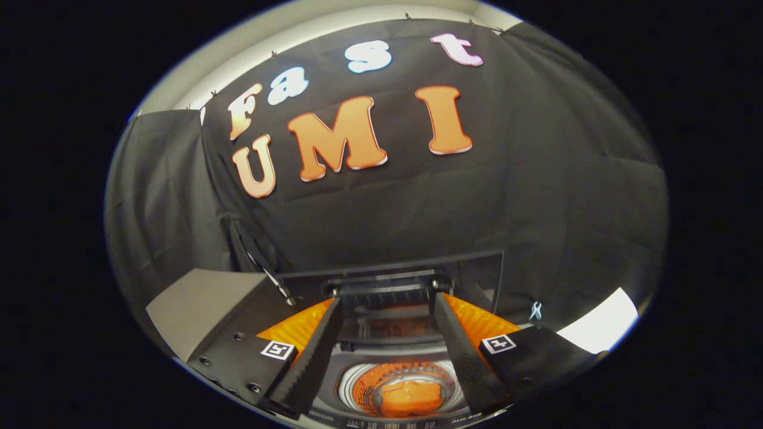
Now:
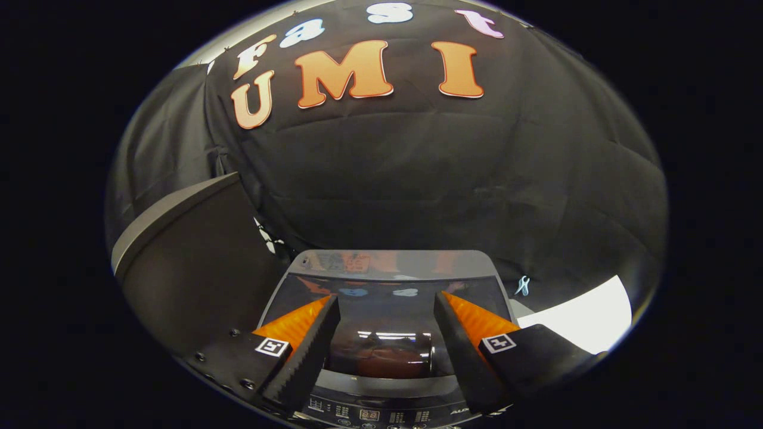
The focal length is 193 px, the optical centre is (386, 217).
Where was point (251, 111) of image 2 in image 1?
[256, 179]
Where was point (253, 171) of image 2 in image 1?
[266, 236]
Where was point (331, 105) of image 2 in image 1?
[332, 177]
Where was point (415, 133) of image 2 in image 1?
[414, 198]
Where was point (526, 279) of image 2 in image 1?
[537, 304]
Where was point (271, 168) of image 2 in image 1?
[283, 236]
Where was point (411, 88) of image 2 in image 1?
[403, 152]
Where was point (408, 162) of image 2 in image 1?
[412, 226]
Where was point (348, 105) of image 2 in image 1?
[347, 177]
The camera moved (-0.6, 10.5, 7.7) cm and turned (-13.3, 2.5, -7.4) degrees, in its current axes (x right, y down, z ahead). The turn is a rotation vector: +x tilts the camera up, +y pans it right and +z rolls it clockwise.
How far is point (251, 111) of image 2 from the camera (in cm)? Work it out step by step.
Same point in image 1: (256, 179)
Lens distortion: too large to triangulate
Estimated depth ≈ 58.1 cm
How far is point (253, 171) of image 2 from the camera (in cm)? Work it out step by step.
Same point in image 1: (266, 236)
Lens distortion: too large to triangulate
Estimated depth ≈ 85.7 cm
